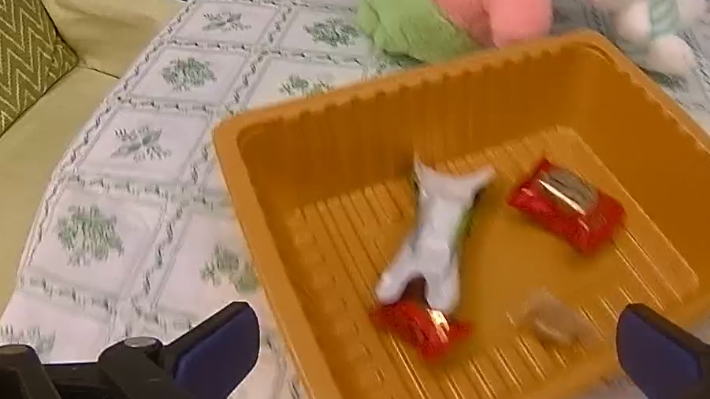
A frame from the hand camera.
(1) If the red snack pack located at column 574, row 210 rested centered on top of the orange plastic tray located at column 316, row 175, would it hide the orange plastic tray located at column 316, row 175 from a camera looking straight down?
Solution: No
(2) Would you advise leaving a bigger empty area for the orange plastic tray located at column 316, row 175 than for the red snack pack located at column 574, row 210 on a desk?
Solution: Yes
